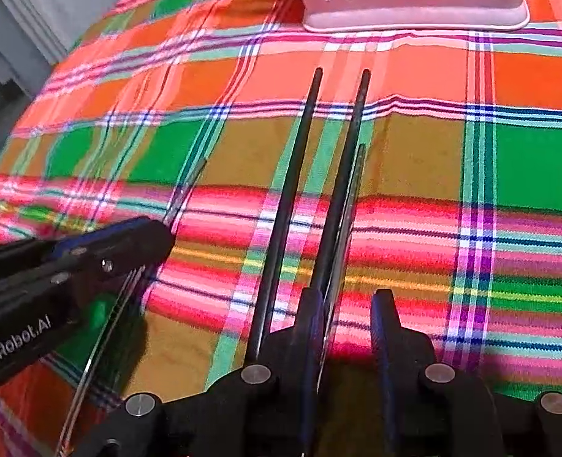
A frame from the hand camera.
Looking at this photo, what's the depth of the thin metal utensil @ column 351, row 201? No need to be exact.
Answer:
about 0.15 metres
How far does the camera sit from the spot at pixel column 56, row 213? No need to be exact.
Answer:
about 0.23 metres
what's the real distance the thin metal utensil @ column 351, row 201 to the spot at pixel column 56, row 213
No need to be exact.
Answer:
about 0.20 metres
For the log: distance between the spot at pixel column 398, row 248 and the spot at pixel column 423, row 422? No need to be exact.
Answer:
about 0.07 metres
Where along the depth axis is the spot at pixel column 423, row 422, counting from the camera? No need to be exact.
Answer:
about 0.07 metres
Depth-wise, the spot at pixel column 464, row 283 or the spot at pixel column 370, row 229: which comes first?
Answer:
the spot at pixel column 464, row 283
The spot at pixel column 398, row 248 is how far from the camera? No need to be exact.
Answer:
about 0.13 metres
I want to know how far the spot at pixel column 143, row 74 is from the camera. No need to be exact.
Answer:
about 0.27 metres
